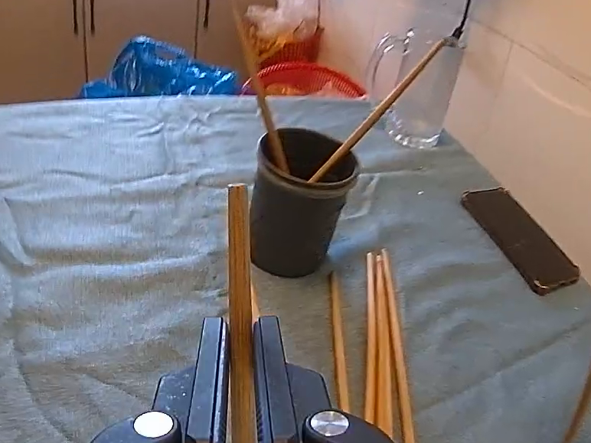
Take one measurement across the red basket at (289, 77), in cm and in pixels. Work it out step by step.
Real size: about 22.7 cm
Edges: (256, 77), (353, 81)
Size in pixels = sqrt((353 - 256)^2 + (81 - 77)^2) = 97 px
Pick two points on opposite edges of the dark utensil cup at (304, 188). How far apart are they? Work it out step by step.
Real size: about 12.3 cm
Edges: (292, 277), (312, 130)
Size in pixels = sqrt((312 - 292)^2 + (277 - 130)^2) = 148 px
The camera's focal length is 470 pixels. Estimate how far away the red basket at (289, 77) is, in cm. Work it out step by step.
Depth = focal length * real size / size in pixels = 470 * 22.7 / 97 = 110.0 cm
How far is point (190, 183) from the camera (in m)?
0.485
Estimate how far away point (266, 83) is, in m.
1.048
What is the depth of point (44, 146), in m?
0.513
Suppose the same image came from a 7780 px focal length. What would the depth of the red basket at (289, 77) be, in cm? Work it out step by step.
Depth = focal length * real size / size in pixels = 7780 * 22.7 / 97 = 1820.7 cm
